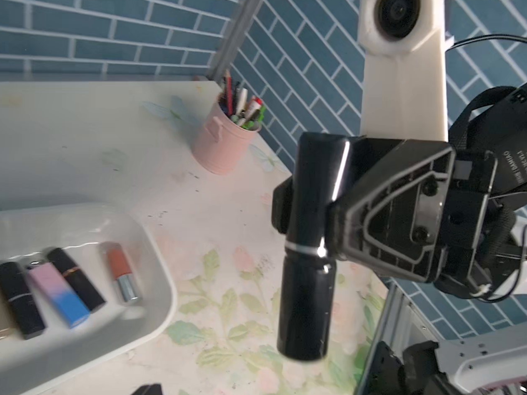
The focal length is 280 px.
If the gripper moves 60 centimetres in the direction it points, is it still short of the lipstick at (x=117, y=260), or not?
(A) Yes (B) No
B
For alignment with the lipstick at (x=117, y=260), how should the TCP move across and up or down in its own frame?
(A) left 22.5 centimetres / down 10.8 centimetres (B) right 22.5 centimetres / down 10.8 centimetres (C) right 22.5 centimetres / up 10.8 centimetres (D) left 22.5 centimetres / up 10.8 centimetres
A
